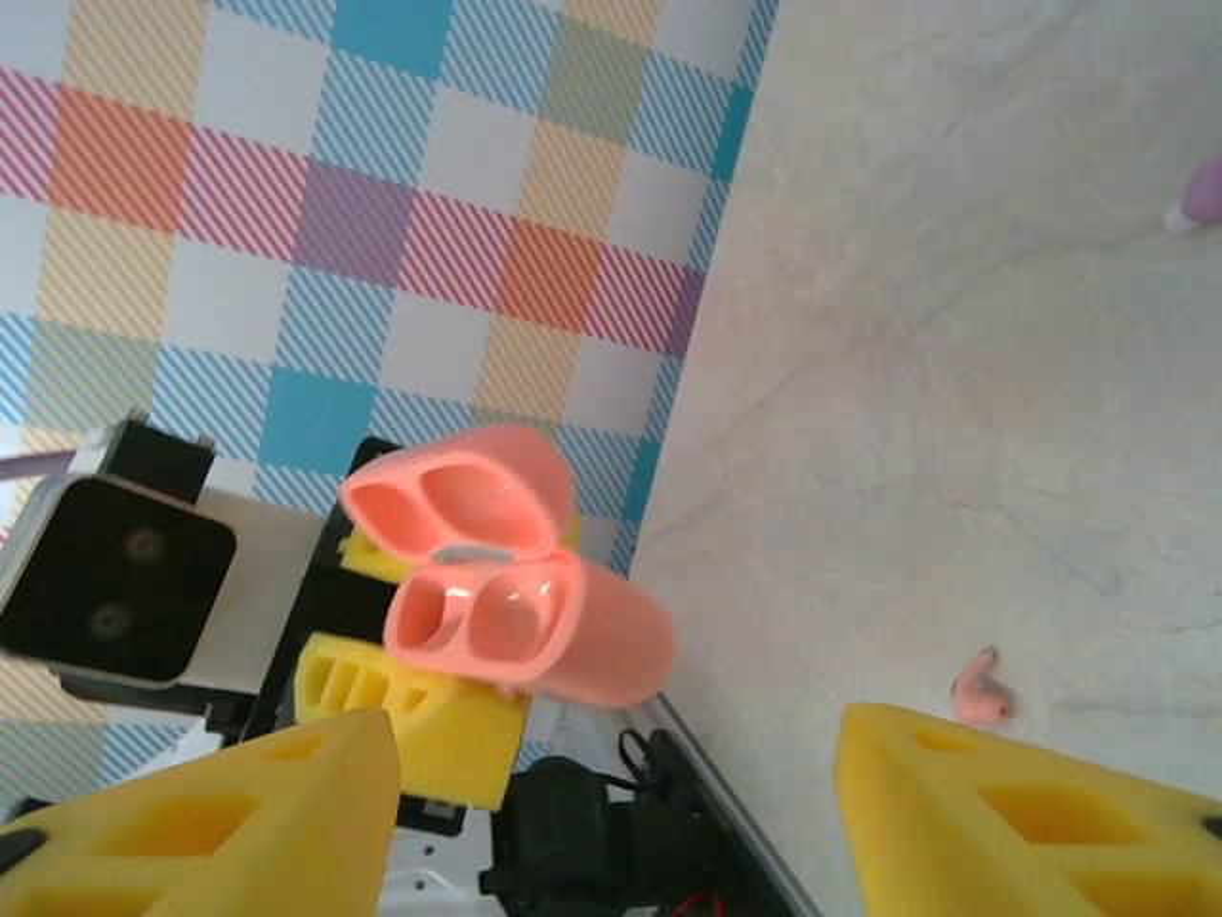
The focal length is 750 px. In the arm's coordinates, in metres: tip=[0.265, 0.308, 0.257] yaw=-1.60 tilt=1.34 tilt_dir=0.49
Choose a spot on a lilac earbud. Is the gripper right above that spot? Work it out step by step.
Lilac earbud: at (1180, 211)
Spot straight below the gripper: right of the picture
Error right in the picture ≈ 0.006 m (measured in the arm's xy plane; from this camera angle, the point appears left of the landing spot)
Error up in the picture ≈ 0.200 m
Picture right, in the arm's axes = (cos(yaw), sin(yaw)) = (cos(-1.60), sin(-1.60)) = (-0.029, -1.000)
Picture up, in the arm's axes = (-sin(yaw), cos(yaw)) = (1.000, -0.029)
Move = error right · picture right + error up · picture up = 0.006 · (-0.029, -1.000) + 0.200 · (1.000, -0.029) = (0.200, -0.012) m
Target = tip + move = (0.265, 0.308) + (0.200, -0.012) = (0.465, 0.296) m
Distance to move = √(0.200² + (-0.012)²) = 0.200 m
Lined up (within 0.02 m)? 0.200 ≥ 0.02, so no
